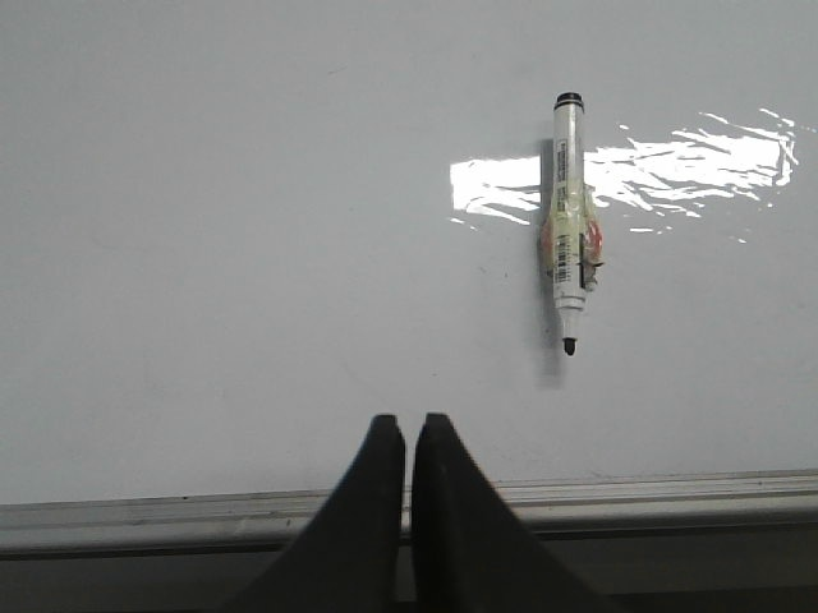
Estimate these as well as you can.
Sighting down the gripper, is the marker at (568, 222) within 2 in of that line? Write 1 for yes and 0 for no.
0
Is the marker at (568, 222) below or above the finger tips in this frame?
above
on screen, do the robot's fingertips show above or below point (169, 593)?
above
